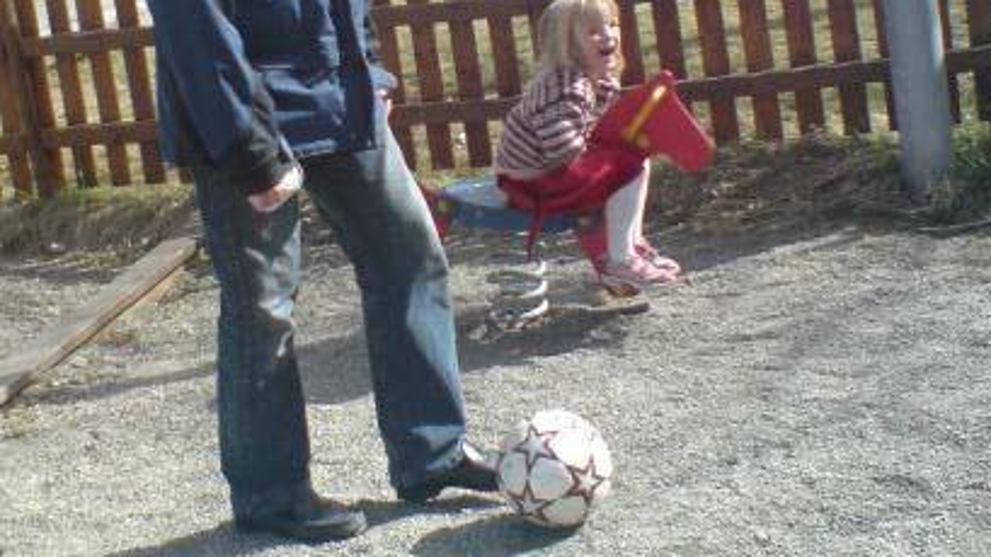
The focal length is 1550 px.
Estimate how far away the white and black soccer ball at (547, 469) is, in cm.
331.4
